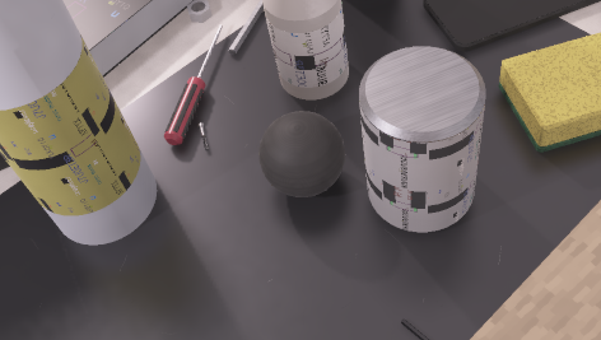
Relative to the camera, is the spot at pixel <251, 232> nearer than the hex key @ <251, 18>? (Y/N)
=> Y
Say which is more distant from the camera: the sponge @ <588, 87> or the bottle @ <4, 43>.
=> sponge
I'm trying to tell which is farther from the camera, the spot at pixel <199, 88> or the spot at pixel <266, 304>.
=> spot at pixel <199, 88>
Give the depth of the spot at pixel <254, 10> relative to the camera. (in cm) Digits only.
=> 61.6
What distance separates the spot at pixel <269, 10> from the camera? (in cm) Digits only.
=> 49.6
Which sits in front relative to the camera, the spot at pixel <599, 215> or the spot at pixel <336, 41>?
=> spot at pixel <336, 41>
